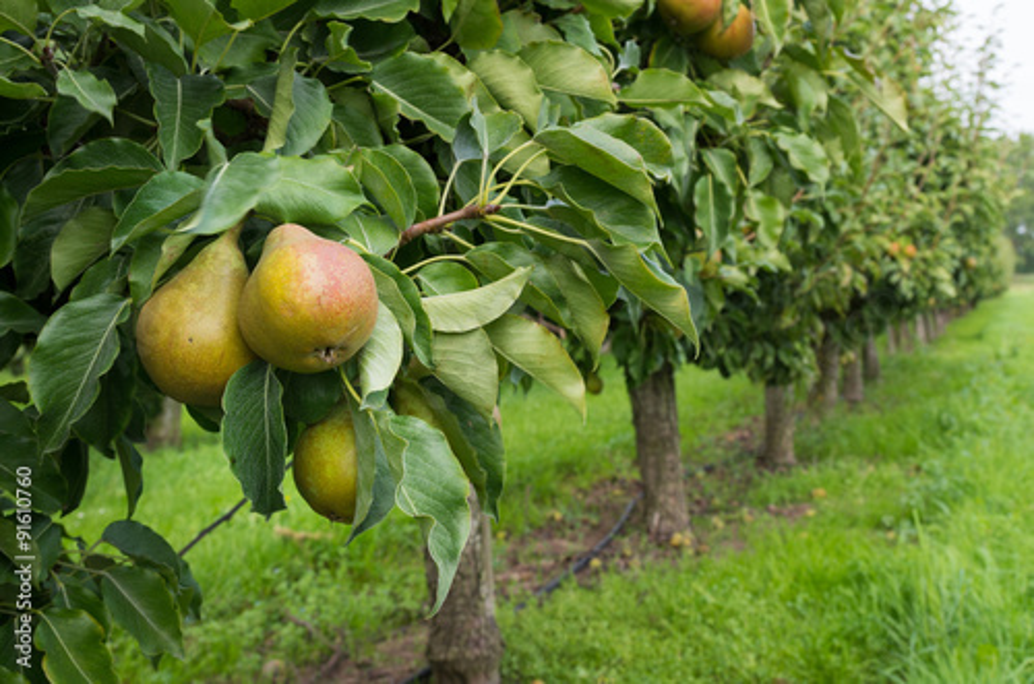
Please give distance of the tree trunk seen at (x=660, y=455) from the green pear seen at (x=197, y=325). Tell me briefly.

Around 2.334 metres, point to point.

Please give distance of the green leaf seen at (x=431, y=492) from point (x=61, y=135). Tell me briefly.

Around 0.310 metres, point to point.

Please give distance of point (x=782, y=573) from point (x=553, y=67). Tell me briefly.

Around 1.731 metres, point to point.

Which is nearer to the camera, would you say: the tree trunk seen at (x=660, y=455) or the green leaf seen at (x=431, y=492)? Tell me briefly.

Going with the green leaf.

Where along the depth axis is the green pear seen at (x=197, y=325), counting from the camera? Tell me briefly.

Estimated at 0.500 metres.

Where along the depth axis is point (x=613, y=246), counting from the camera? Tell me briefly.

Estimated at 0.574 metres.

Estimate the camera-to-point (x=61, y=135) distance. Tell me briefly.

I'd estimate 0.577 metres.

